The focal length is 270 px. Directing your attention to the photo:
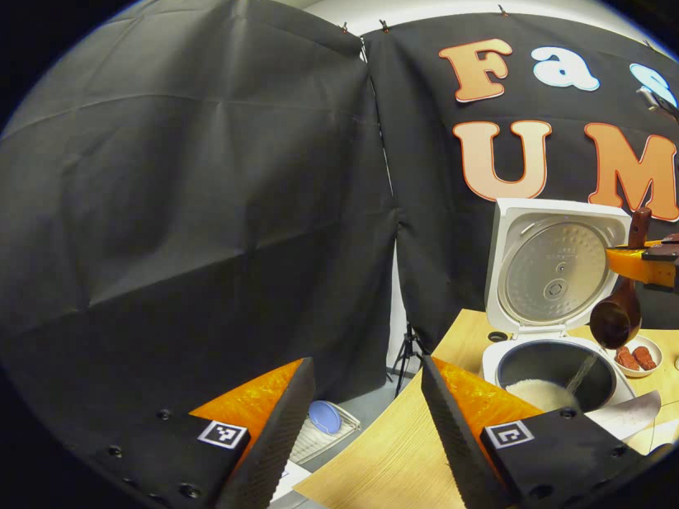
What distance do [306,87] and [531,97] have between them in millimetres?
717

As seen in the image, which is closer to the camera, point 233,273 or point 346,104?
point 233,273

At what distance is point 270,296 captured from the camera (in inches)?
25.29

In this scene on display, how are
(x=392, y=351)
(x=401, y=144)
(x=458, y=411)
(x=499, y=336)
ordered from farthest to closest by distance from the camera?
(x=392, y=351) > (x=401, y=144) > (x=499, y=336) > (x=458, y=411)

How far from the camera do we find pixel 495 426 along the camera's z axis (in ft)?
0.198

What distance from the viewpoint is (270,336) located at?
2.132 ft

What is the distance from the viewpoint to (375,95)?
0.937 m

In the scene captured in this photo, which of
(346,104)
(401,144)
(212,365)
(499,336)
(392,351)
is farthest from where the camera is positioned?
(392,351)

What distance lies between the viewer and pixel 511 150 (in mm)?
651

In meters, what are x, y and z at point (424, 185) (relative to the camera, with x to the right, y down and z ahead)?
(0.325, -0.309, 0.955)

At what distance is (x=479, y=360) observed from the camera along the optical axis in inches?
21.42

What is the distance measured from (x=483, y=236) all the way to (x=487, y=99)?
56.3 cm

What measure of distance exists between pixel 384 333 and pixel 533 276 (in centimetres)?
97.3

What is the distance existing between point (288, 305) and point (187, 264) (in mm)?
316

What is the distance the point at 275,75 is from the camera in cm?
56.1

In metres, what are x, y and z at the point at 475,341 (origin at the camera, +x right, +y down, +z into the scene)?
(0.372, 0.276, 0.626)

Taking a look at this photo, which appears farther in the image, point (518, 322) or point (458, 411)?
point (518, 322)

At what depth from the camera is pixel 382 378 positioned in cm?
129.1

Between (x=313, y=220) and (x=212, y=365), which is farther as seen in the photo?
(x=313, y=220)

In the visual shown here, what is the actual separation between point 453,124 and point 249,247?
2.691ft

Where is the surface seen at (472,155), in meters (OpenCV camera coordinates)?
(0.445, -0.391, 0.763)

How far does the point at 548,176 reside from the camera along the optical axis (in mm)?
582

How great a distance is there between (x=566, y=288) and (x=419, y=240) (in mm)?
743
